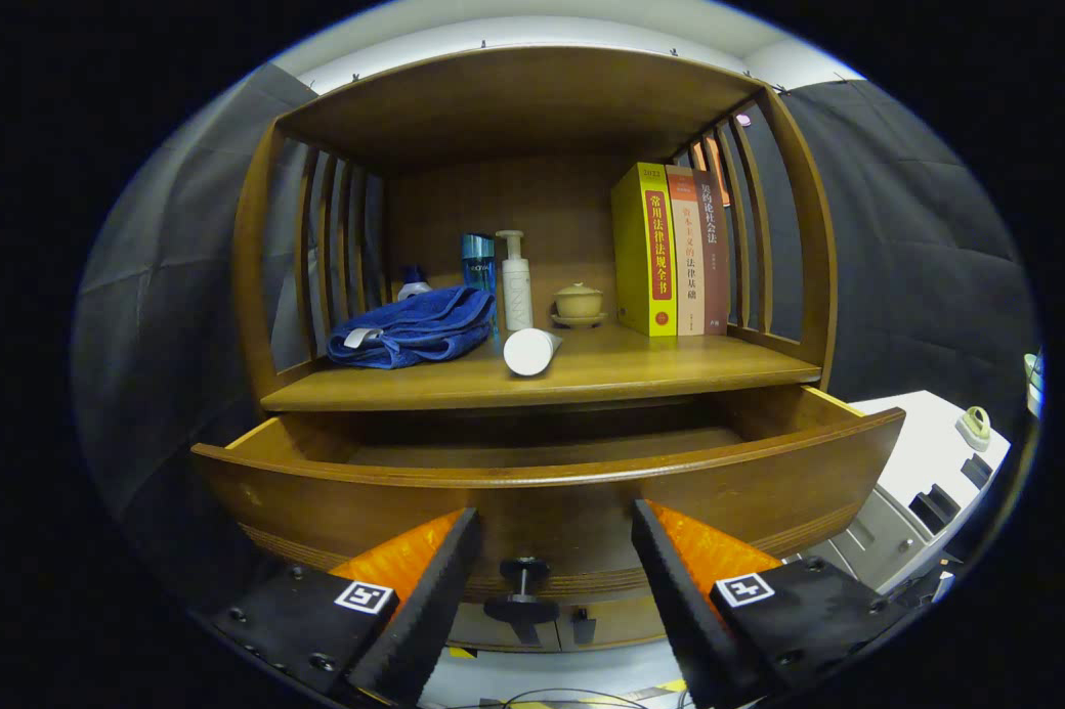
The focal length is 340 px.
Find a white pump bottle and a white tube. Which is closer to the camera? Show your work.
White pump bottle: at (515, 281), depth ≈ 54.5 cm
White tube: at (531, 351), depth ≈ 27.4 cm
Depths: 27.4 < 54.5
Closer to the camera: white tube
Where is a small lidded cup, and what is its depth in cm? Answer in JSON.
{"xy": [578, 303], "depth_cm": 52.0}
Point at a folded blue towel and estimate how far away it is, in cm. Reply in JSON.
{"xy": [412, 328], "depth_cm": 34.8}
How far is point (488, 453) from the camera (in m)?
0.397
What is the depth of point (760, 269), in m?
0.332
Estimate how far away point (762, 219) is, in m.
0.300
